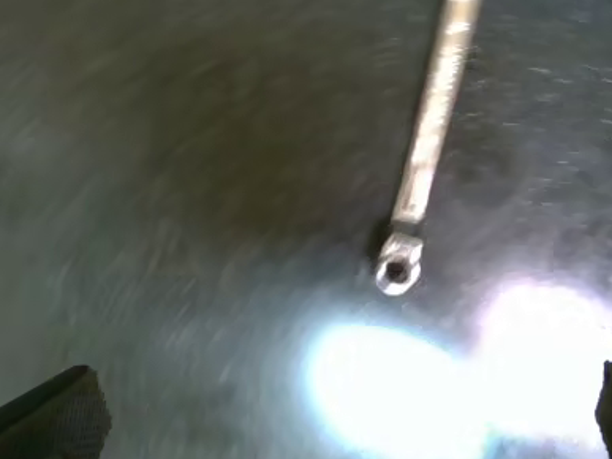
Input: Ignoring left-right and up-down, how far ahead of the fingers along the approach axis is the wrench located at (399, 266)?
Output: The wrench located at (399, 266) is 137 mm ahead.
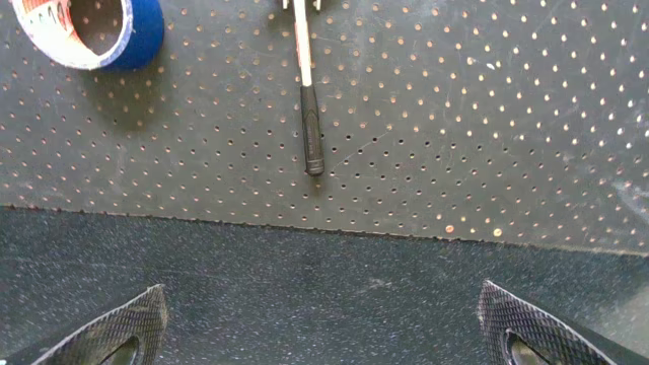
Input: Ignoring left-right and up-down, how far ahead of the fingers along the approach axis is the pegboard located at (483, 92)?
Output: The pegboard located at (483, 92) is 236 mm ahead.
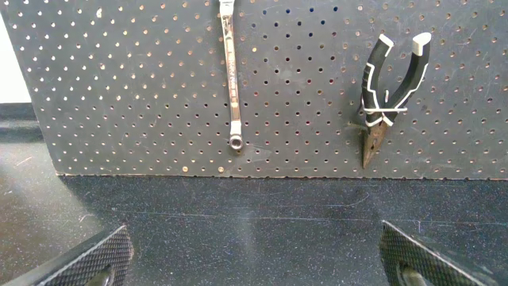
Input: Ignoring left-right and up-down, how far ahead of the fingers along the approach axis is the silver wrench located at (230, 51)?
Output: The silver wrench located at (230, 51) is 240 mm ahead.
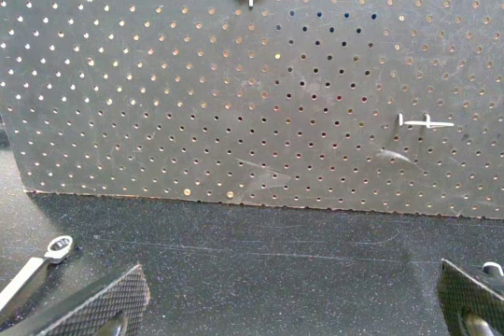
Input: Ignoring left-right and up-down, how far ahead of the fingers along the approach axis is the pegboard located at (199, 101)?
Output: The pegboard located at (199, 101) is 245 mm ahead.
